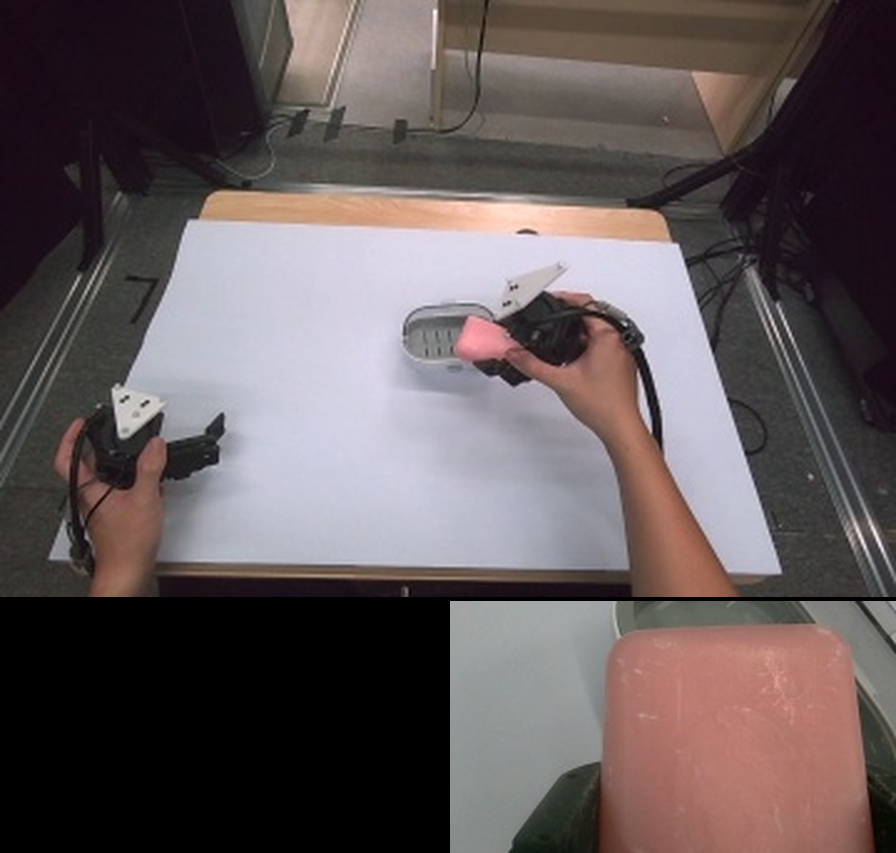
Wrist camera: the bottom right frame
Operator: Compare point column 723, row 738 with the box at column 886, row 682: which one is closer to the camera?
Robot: Point column 723, row 738
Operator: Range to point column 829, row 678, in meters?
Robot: 0.081 meters
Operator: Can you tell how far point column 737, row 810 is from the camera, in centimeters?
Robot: 7.3 centimeters
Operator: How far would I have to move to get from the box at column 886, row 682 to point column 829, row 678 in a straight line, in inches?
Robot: 3.5 inches
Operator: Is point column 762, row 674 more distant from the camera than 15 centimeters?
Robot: No
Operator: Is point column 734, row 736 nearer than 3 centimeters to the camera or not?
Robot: No
